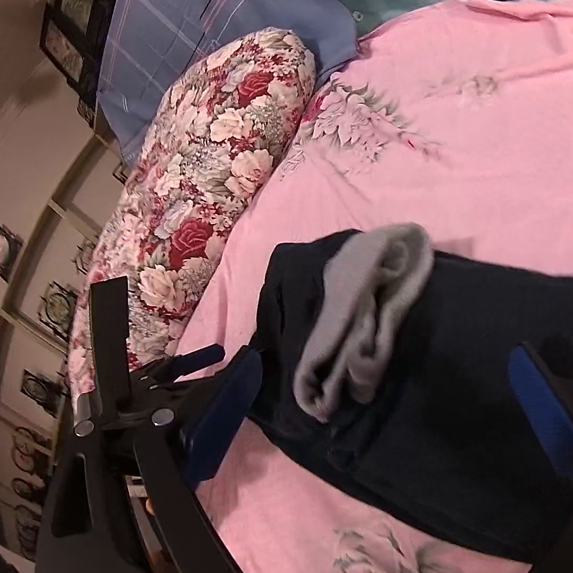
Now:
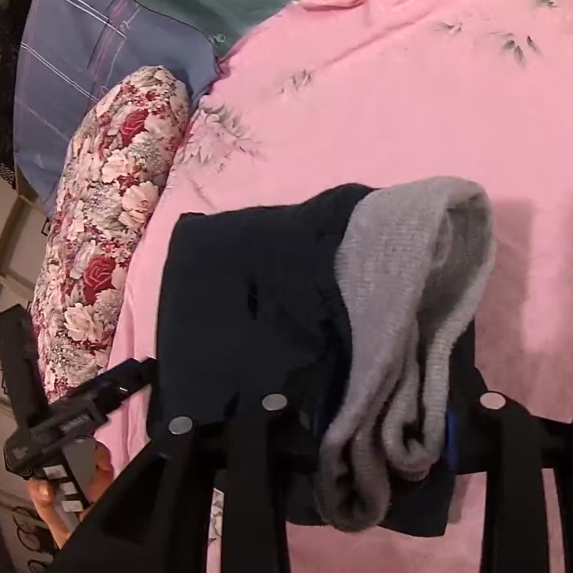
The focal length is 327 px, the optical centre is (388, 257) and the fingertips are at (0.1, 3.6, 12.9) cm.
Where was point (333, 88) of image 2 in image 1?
[527, 106]
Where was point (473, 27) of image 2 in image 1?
out of view
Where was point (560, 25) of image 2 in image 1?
out of view
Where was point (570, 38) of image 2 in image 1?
out of view
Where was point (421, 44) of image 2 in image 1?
out of view
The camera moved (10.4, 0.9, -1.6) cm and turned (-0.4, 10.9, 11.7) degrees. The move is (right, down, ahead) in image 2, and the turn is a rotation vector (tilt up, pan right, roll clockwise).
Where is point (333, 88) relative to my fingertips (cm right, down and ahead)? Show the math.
Match in image 1: (527, 106)
Lens distortion: too large to triangulate
Depth: about 28.9 cm
Right of the camera: about -5.5 cm
Down from the camera: about -16.8 cm
Offset = (right, down, depth) - fingertips = (-5.5, -16.8, 28.9) - (0.1, 3.6, 12.9) = (-5.6, -20.4, 16.0) cm
Between the fingers? no
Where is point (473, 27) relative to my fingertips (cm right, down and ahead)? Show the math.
Match in image 1: out of view, so can't triangulate
Depth: about 22.7 cm
Right of the camera: about 7.4 cm
Down from the camera: about -20.1 cm
Offset = (right, down, depth) - fingertips = (7.4, -20.1, 22.7) - (0.1, 3.6, 12.9) = (7.3, -23.7, 9.8) cm
Between the fingers? no
